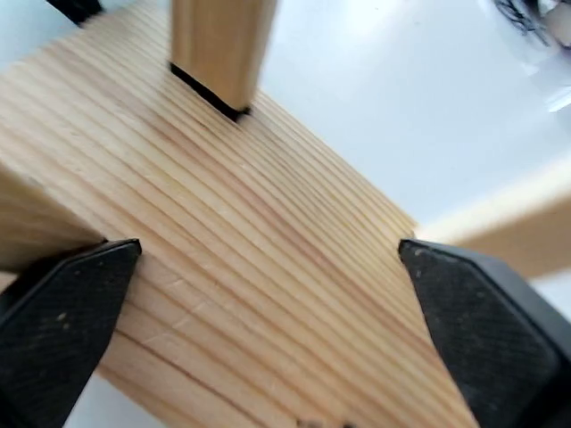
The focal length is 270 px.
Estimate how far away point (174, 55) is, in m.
0.12
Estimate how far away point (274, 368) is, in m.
0.10
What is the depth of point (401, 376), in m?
0.12
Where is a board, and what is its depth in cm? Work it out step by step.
Position in the image: (267, 224)
Edge pixels: (120, 388), (327, 147)
Apparent size = √((327 − 120)² + (388 − 147)²) = 318 px
Physical size ≈ 14.1 cm
Depth = focal length × physical size / apparent size = 270 × 14.1 / 318 = 12.0 cm
